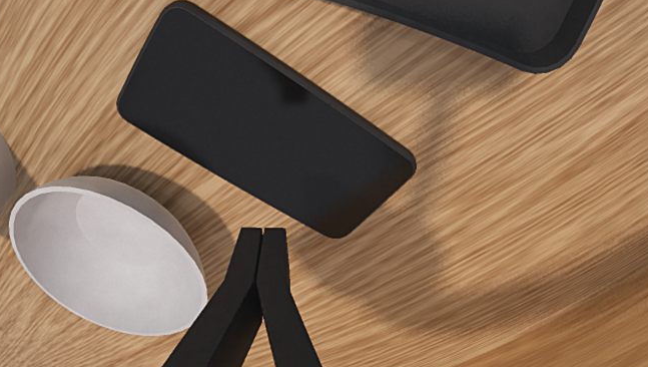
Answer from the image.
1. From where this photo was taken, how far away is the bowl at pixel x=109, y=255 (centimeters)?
The depth is 26.0 cm.
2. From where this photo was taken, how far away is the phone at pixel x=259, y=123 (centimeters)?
The depth is 19.4 cm.
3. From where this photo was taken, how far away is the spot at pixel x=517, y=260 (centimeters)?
The depth is 26.5 cm.
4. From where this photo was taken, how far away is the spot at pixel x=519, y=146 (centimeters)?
The depth is 21.0 cm.
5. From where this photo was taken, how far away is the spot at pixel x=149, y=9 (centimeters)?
The depth is 16.7 cm.
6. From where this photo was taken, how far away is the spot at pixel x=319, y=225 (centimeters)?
The depth is 23.3 cm.
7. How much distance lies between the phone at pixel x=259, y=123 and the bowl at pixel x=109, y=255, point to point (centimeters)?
Close to 15.3 cm.
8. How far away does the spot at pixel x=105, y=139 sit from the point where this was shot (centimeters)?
I'd say 21.0 cm.
